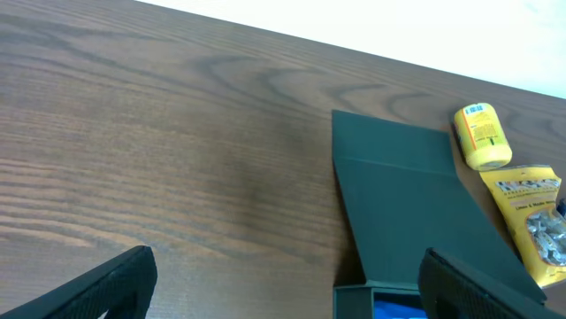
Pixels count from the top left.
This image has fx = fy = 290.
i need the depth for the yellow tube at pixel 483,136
16.5 inches
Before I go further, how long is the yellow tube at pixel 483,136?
4.1 inches
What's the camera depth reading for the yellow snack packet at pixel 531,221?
15.5 inches
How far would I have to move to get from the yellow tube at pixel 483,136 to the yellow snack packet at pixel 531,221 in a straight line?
5.2 inches
